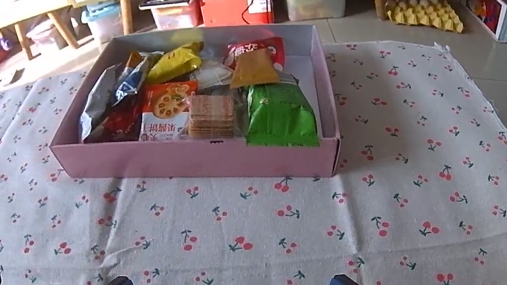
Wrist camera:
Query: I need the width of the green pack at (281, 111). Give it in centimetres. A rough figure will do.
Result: 5 centimetres.
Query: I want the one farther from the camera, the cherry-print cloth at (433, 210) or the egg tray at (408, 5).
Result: The egg tray.
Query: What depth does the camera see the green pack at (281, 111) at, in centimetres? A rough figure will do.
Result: 27 centimetres.
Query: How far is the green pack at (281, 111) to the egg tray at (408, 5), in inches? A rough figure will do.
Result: 45 inches.
